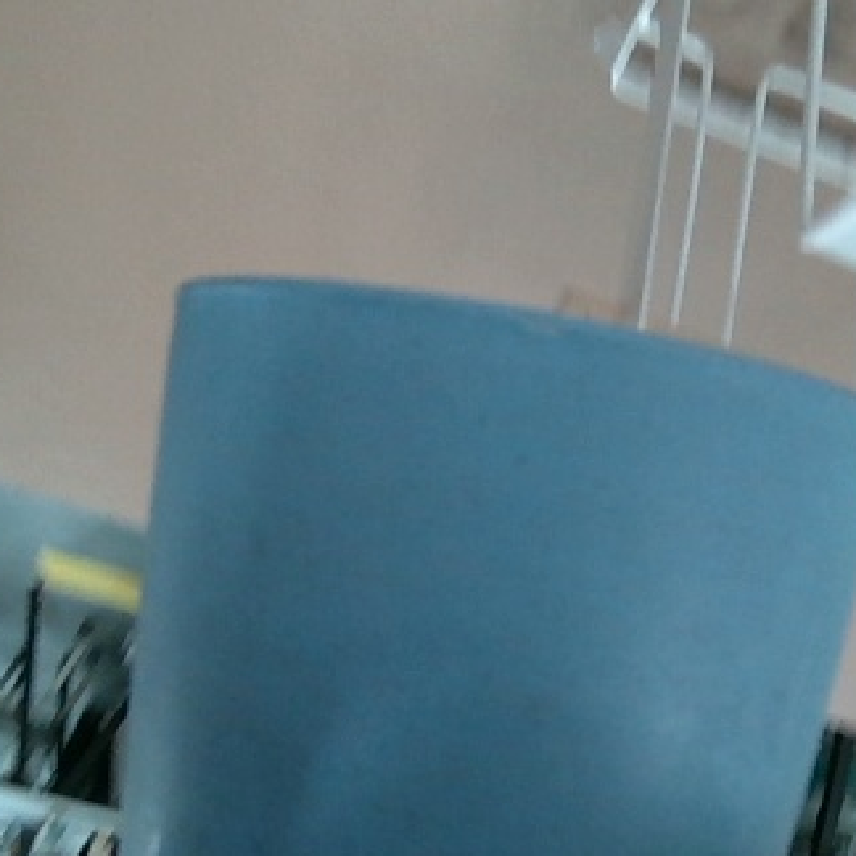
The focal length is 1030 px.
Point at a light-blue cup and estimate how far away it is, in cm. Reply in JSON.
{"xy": [500, 585], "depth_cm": 9.3}
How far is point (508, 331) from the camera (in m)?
0.09
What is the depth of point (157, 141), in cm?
46.3
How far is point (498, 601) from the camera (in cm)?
9.3
